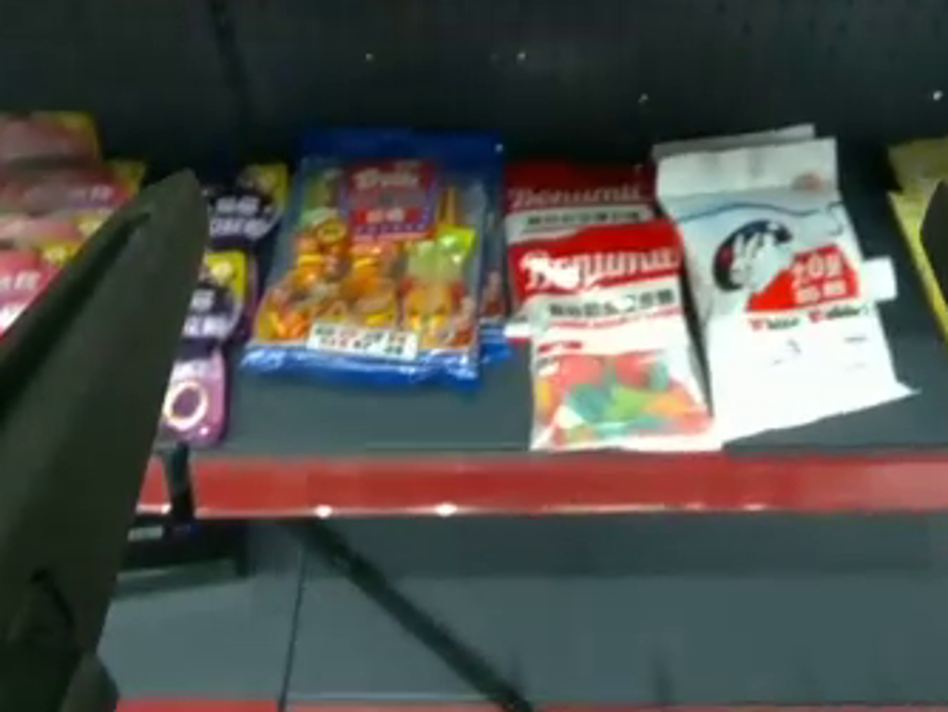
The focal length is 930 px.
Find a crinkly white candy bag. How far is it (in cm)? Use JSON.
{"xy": [781, 296], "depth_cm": 63.8}
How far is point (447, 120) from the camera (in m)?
0.758
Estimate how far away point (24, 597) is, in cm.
7.4
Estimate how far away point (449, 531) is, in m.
0.966
